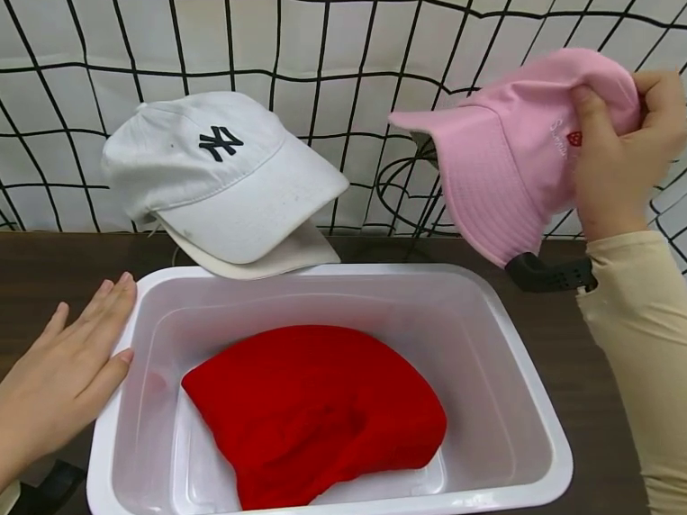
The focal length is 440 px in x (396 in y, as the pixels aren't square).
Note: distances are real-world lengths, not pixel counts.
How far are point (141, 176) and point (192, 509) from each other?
35.1 cm

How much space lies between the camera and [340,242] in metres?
0.707

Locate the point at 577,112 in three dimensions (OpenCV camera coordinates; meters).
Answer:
(0.174, -0.121, 0.348)

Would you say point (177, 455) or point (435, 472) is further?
point (435, 472)

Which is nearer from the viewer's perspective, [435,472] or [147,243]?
[435,472]

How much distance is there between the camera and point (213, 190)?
38.1cm

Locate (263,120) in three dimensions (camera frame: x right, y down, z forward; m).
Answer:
(-0.077, -0.147, 0.422)

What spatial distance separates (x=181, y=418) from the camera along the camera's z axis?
0.455 meters

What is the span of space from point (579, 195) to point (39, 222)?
2.128 feet

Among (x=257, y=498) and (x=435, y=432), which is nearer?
(x=257, y=498)

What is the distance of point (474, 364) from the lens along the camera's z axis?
0.438 meters

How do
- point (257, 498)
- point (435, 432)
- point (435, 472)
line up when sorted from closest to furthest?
point (257, 498) → point (435, 432) → point (435, 472)

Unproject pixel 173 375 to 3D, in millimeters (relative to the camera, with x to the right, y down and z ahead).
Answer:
(-181, 140, 451)

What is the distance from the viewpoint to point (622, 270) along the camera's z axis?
32.0cm

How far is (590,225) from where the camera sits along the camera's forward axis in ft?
1.138

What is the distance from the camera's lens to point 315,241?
463mm

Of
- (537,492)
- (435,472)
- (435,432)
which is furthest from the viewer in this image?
(435,472)

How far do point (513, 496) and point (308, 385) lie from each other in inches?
8.20

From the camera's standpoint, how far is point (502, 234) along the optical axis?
0.376 meters

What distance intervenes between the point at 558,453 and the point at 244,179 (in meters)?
0.342

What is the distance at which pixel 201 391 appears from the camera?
0.444 meters

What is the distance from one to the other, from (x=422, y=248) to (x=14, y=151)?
0.531 metres

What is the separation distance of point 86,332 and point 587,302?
376mm
